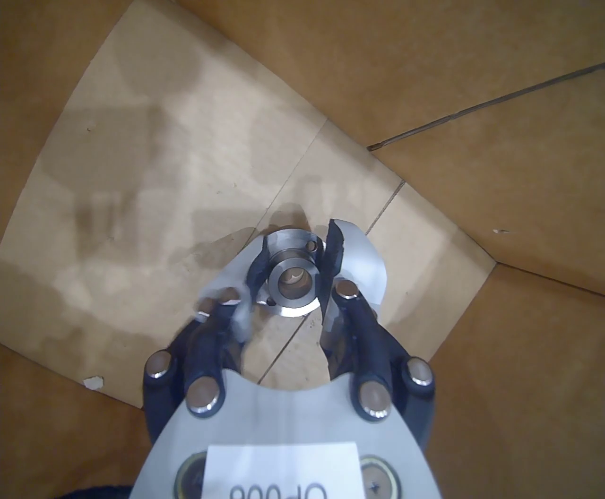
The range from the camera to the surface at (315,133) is 13.1 cm.
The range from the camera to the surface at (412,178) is 13.4 cm.
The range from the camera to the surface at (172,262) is 13.2 cm.
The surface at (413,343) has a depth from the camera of 17.0 cm.
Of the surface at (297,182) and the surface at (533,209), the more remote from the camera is the surface at (297,182).
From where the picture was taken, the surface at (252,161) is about 12.8 cm away.
